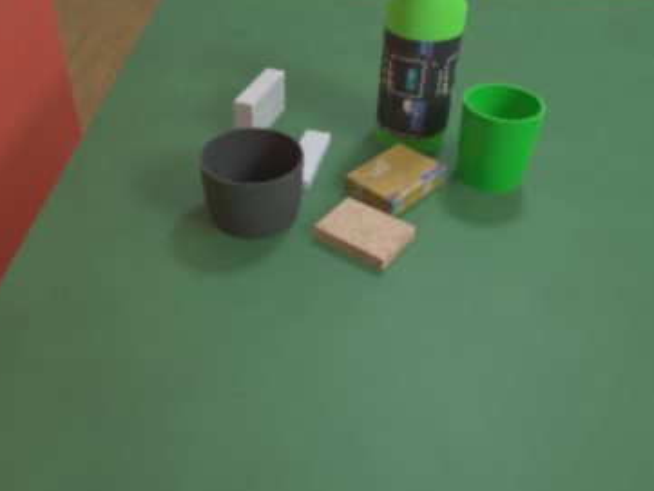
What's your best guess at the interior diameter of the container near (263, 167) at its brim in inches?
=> 2.8 inches
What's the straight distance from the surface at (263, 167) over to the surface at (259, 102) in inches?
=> 2.9 inches
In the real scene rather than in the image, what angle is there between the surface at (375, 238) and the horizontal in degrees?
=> 0°
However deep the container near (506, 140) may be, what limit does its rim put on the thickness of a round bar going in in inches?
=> 2.1 inches
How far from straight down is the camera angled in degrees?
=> 48°
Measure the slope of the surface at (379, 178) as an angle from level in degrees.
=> 0°
